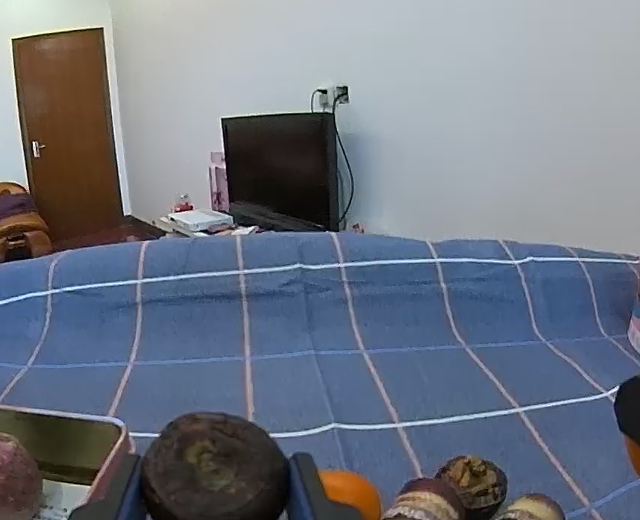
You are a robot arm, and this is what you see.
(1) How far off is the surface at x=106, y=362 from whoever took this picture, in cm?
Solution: Approximately 30.9 centimeters
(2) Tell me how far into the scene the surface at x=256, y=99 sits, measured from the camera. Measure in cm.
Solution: Approximately 213.6 centimeters
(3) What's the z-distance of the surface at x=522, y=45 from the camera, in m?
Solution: Approximately 1.078 meters
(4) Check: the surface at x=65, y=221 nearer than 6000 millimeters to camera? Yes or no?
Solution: Yes
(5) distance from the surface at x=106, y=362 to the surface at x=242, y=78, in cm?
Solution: Approximately 215.0 centimeters
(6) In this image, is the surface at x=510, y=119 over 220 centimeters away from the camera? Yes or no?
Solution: No
